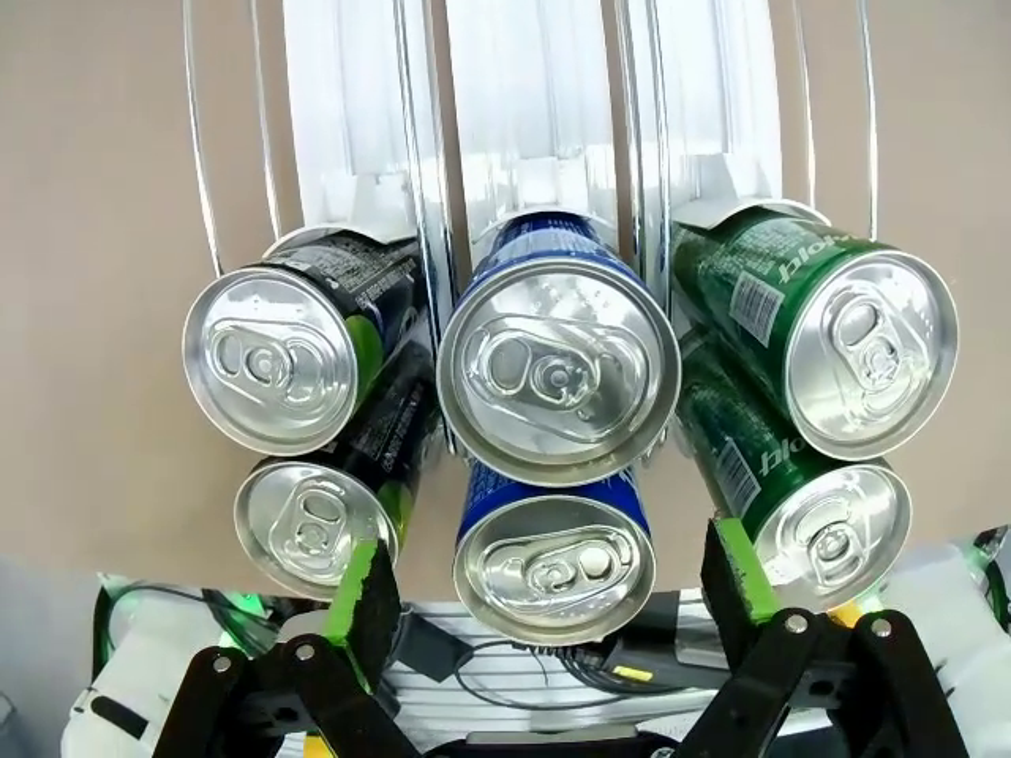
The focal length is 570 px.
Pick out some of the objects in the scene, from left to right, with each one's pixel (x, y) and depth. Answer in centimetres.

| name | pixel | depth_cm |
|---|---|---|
| black can | [280, 351] | 13.6 |
| black can | [302, 518] | 15.7 |
| blue can | [533, 564] | 13.8 |
| blue can | [558, 367] | 11.9 |
| green can | [823, 529] | 13.0 |
| green can | [850, 338] | 11.2 |

